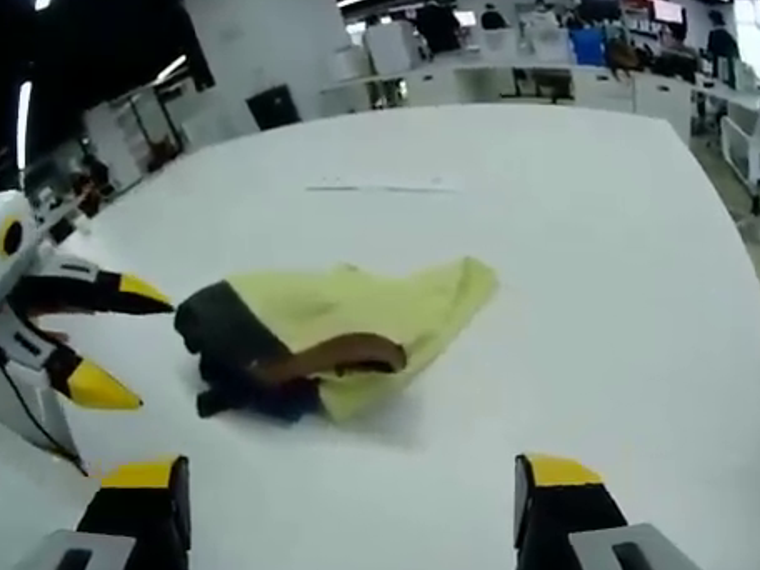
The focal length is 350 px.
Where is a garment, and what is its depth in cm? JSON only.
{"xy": [249, 322], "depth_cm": 26.4}
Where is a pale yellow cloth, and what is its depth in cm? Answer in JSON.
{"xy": [424, 309], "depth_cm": 30.7}
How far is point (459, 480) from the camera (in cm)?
19.6
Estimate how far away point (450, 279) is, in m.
0.33
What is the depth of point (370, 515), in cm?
19.5
